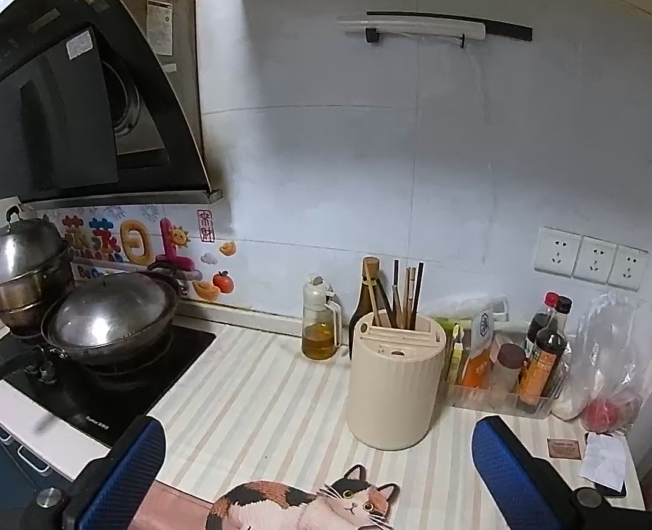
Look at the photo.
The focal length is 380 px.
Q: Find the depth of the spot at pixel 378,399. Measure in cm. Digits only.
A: 54.3
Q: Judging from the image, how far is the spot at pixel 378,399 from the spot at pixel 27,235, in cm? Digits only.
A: 95.3
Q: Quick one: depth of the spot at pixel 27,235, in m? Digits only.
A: 0.758
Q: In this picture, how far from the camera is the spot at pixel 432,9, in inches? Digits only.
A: 21.2
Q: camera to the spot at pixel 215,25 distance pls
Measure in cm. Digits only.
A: 65.4
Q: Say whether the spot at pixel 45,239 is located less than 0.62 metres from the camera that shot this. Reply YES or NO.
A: NO
